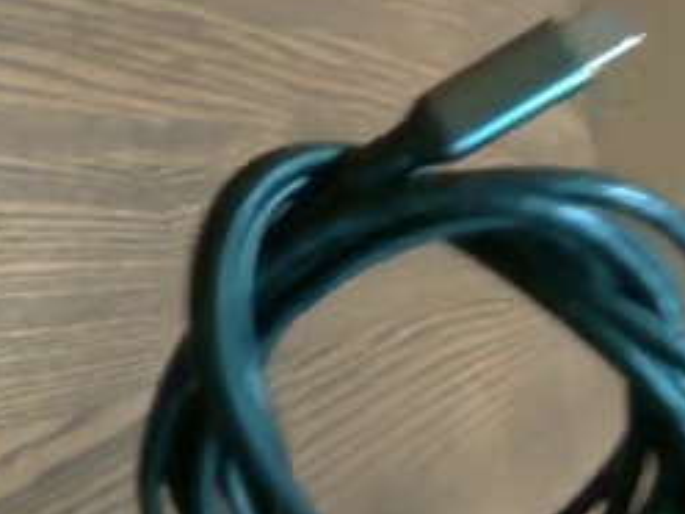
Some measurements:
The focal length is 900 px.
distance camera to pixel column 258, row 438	13 centimeters
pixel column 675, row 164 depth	89 centimeters
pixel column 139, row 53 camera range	37 centimeters
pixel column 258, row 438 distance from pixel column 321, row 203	4 centimeters
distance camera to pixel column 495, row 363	66 centimeters
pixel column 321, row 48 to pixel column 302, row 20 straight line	2 centimeters
